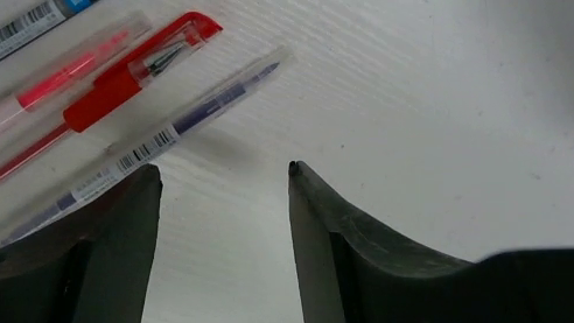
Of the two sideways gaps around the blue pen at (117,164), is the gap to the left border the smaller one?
Yes
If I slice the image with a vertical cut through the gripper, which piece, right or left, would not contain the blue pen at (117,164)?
Right
